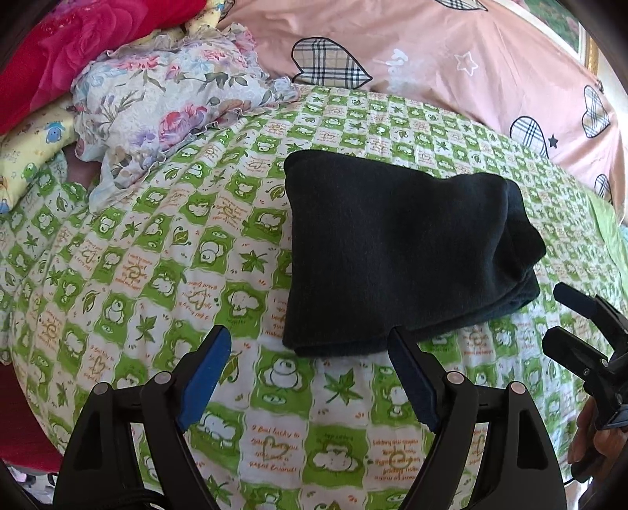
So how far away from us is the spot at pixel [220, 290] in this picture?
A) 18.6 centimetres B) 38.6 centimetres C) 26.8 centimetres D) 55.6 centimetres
A)
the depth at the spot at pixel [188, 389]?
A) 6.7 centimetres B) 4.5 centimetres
A)
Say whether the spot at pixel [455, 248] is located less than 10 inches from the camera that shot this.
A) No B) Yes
B)
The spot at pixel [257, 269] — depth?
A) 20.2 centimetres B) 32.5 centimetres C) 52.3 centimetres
A)
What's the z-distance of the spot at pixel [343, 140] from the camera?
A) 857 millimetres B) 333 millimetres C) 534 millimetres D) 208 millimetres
B)
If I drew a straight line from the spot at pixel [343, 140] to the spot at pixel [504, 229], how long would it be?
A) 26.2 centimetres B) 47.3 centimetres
A)
